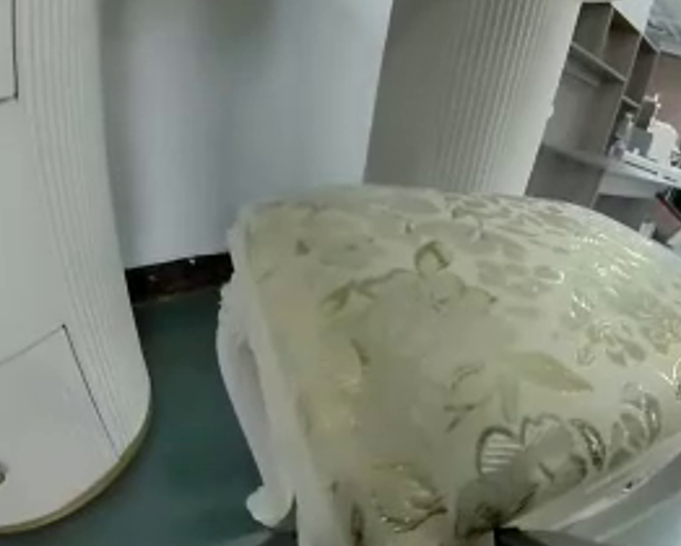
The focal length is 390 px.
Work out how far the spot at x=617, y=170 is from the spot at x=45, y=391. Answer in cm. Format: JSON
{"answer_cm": 133.1}
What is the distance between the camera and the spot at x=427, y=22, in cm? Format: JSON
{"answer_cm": 49.5}
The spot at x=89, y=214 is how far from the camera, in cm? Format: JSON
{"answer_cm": 39.4}
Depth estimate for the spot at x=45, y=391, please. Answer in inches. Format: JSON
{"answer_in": 14.7}
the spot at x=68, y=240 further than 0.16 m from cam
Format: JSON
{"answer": true}
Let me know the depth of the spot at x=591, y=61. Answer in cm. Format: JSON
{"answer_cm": 114.3}
